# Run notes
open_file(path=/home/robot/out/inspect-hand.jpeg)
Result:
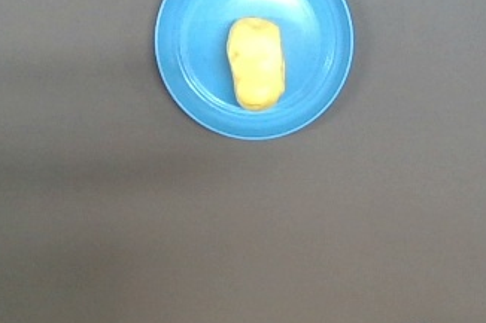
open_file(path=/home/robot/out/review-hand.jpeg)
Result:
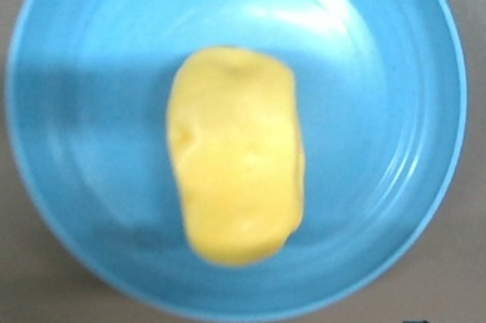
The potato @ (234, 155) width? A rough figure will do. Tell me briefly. Around 2 inches, I'd say.
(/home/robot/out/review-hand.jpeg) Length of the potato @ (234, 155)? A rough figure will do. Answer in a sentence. I'd guess 3 inches.
